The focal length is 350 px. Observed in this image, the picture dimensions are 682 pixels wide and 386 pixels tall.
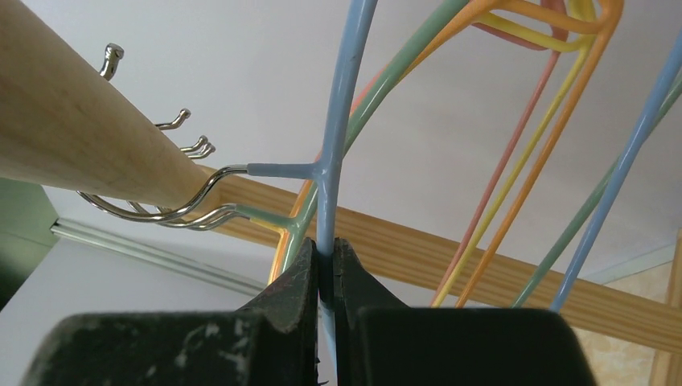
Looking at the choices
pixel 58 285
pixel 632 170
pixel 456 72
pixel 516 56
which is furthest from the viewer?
pixel 58 285

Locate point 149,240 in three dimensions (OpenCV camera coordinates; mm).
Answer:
(-437, 101, 785)

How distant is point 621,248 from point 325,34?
51.0 cm

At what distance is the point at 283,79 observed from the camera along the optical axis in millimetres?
408

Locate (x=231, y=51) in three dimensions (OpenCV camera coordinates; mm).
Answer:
(-124, -163, 391)

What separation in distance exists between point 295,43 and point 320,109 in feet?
0.290

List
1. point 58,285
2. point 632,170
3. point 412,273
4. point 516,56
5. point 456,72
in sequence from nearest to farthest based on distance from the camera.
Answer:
point 412,273 < point 516,56 < point 456,72 < point 632,170 < point 58,285

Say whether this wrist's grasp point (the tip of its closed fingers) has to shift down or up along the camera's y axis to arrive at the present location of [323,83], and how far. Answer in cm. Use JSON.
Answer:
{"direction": "up", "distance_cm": 15.1}

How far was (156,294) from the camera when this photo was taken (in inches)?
31.22

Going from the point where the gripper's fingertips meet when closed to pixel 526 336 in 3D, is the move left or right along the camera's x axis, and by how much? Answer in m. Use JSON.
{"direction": "right", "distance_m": 0.021}

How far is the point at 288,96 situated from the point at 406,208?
24.6 cm

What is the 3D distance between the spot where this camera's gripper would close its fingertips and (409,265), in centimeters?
17.5

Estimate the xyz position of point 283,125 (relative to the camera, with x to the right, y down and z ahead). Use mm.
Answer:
(-77, -92, 462)

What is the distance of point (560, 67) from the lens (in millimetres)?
339

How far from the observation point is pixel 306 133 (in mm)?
466

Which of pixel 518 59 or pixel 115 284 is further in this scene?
pixel 115 284

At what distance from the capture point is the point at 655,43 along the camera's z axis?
0.963ft

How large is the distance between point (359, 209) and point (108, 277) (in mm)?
615

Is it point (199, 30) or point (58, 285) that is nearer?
point (199, 30)

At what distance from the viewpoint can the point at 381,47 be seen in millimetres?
366

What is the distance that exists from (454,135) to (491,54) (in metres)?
0.106

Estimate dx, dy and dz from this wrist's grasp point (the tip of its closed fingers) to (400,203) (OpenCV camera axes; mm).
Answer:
(95, -7, 385)

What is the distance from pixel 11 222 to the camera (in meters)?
1.182

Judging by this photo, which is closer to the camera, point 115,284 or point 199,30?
point 199,30

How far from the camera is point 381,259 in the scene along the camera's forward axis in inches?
11.83

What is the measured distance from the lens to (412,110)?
40.9cm

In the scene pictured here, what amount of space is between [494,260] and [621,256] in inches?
13.03
